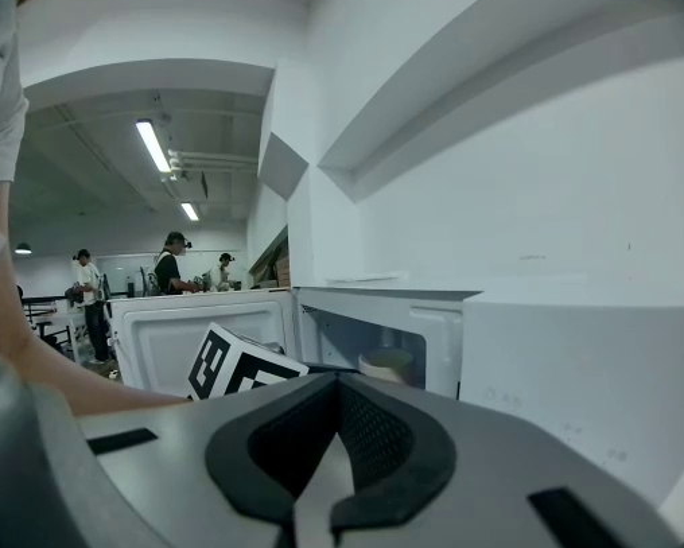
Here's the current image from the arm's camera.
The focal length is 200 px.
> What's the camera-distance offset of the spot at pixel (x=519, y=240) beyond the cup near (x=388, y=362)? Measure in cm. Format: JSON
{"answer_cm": 5.5}
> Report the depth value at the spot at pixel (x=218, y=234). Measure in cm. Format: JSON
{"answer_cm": 462.7}
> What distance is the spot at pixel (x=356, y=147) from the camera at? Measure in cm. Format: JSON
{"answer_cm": 65.4}
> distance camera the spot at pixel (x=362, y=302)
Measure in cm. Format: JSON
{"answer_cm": 19.5}
